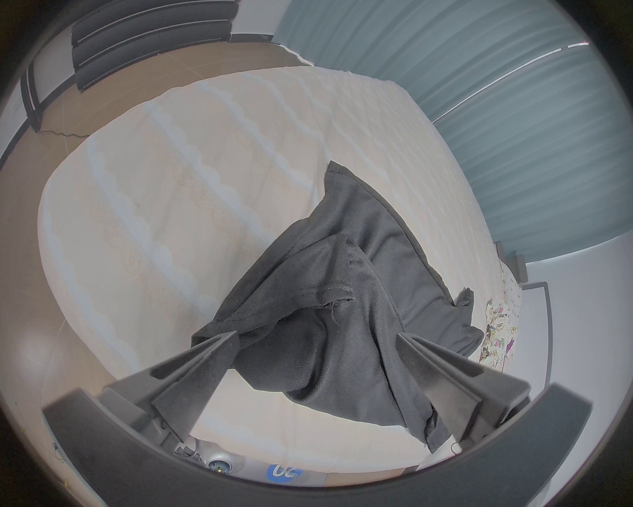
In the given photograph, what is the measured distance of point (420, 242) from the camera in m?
0.276

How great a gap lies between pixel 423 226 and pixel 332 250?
0.239 m

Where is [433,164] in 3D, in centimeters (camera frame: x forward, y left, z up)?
(45.8, -39.0, 29.4)

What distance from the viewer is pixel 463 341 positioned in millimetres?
300

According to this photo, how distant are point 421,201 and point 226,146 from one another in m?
0.362

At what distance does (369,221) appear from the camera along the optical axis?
0.208 m

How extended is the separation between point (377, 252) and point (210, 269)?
18.0 cm

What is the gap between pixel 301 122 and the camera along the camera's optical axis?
202mm

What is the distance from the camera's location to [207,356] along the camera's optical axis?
2.40 inches

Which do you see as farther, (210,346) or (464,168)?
(464,168)

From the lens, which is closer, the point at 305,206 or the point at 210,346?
the point at 210,346

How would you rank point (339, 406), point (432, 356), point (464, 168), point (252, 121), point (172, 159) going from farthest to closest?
point (464, 168)
point (252, 121)
point (339, 406)
point (172, 159)
point (432, 356)

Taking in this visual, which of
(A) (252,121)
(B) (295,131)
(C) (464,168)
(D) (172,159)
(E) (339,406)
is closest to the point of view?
(D) (172,159)

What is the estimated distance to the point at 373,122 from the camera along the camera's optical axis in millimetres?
314

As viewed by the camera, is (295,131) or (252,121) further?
(295,131)

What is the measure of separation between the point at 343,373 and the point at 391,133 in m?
0.490

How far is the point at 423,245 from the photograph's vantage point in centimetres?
28.0

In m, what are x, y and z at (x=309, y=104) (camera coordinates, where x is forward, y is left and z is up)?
(0.218, 0.010, 0.235)

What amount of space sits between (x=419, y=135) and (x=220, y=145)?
673 millimetres

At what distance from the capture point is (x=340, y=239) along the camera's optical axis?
0.568 ft

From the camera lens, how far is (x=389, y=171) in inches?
11.11

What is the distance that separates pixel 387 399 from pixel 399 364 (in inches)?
2.03

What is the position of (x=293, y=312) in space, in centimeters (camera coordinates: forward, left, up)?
(14.2, 1.9, -5.1)
